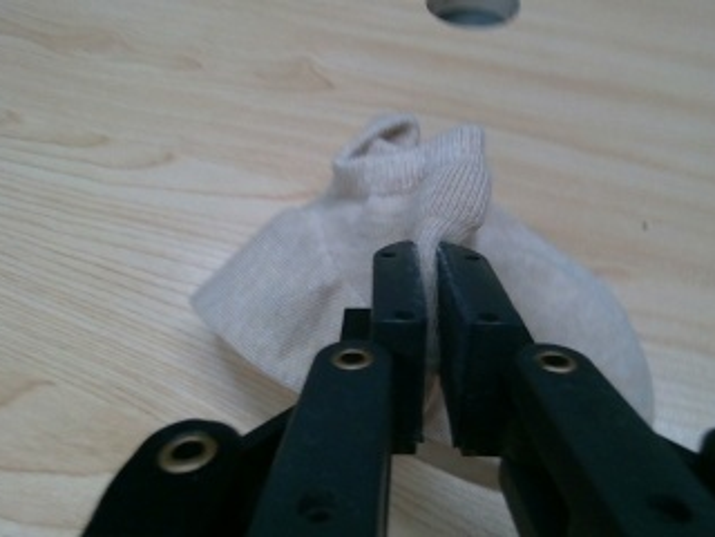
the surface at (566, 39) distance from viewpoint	23.2 centimeters.
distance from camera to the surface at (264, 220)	18.1 centimeters.
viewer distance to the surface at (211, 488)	5.5 centimeters.
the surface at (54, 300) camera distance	16.9 centimeters.
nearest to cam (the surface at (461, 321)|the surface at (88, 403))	The surface at (461, 321).
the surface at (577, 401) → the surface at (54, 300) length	16.9 centimeters.
